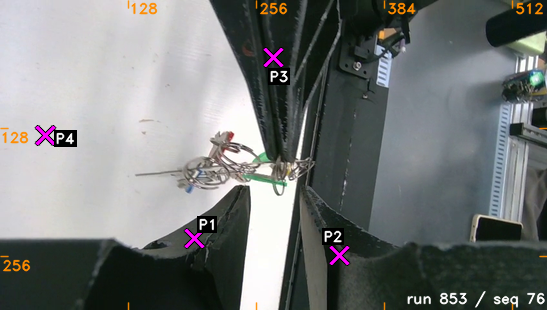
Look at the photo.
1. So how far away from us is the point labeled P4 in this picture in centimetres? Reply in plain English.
About 33.1 centimeters from the camera.
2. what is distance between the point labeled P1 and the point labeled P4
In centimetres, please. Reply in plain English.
That's roughly 36.1 centimeters.
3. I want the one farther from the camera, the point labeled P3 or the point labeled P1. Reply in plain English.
I think the point labeled P3.
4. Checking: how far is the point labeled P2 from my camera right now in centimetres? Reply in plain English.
The point labeled P2 sits about 6.2 centimeters away.
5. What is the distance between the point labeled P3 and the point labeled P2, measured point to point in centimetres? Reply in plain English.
roughly 7.6 centimeters
